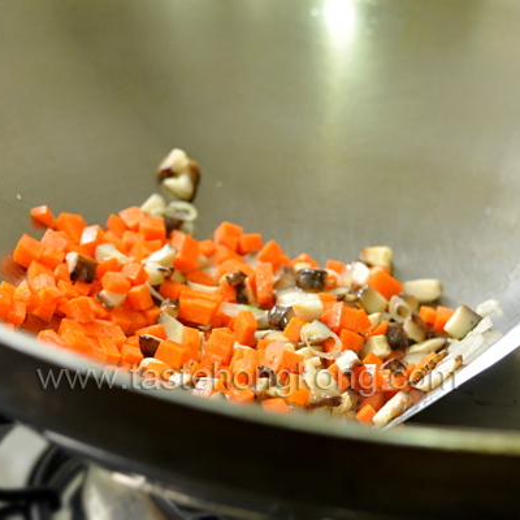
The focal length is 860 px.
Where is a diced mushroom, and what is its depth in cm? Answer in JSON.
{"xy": [438, 375], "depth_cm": 27.3}
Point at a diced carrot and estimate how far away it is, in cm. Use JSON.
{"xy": [264, 284], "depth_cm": 31.5}
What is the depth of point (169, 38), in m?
0.332
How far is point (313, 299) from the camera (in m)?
0.308
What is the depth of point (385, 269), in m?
0.325
